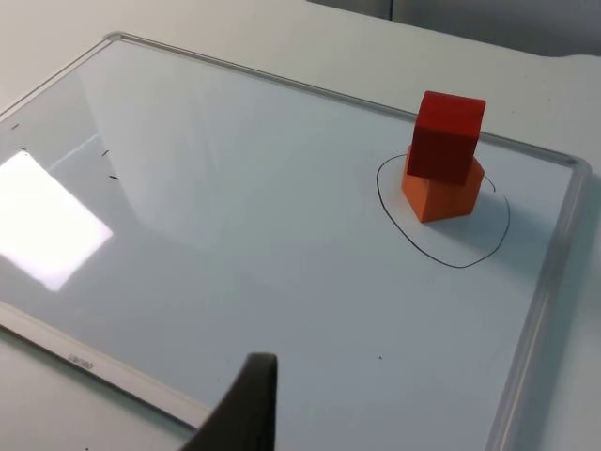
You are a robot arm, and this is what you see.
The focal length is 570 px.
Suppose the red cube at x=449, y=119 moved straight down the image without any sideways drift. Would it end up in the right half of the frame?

yes

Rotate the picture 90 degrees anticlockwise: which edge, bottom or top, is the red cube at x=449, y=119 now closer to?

top

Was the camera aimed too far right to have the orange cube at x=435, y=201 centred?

no

